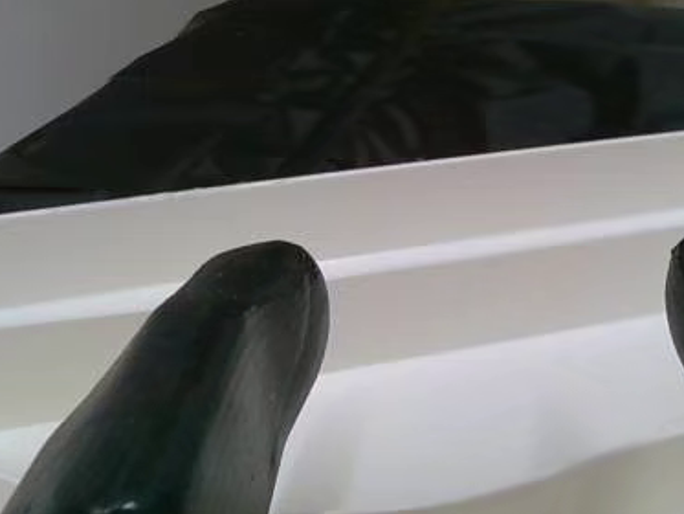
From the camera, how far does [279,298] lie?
0.281 ft

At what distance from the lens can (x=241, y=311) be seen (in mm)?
78

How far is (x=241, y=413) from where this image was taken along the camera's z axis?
0.074 metres

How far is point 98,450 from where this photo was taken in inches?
2.49

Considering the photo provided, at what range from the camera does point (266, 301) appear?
82 millimetres

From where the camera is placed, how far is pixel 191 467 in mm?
64

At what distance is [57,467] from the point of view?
64 millimetres
